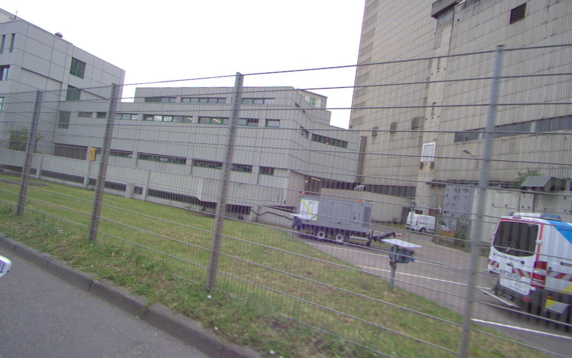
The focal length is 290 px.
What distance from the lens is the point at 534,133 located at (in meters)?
2.04

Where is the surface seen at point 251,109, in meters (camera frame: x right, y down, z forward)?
(-0.41, -0.83, 3.32)

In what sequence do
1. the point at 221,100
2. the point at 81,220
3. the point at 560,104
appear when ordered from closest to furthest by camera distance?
the point at 560,104 < the point at 221,100 < the point at 81,220

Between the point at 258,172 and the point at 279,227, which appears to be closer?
the point at 279,227

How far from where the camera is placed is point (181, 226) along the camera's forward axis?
1180 centimetres

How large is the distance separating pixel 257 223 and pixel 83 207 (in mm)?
10289

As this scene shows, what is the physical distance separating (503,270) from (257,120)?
22.0 metres

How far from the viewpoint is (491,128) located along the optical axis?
2159mm

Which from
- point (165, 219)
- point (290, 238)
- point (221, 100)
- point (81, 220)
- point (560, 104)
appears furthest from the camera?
point (290, 238)

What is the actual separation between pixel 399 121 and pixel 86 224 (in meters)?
9.61

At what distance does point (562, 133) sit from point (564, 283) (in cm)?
838

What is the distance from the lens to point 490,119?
2.15 metres

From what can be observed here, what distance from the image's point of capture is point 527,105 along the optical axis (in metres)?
2.09

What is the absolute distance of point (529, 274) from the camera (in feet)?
22.2

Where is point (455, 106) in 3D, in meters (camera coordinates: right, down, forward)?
(1.33, -0.61, 2.32)

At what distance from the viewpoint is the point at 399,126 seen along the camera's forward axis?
2.51m

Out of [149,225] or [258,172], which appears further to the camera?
[258,172]

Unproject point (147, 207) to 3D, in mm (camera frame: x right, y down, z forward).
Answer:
(-9247, 1313, 19373)

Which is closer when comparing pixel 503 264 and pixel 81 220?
pixel 503 264

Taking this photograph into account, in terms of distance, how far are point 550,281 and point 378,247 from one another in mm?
9820

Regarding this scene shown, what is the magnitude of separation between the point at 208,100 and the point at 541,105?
315cm

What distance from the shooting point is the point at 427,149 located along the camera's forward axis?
39218 mm

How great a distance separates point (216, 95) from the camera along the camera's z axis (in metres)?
3.51
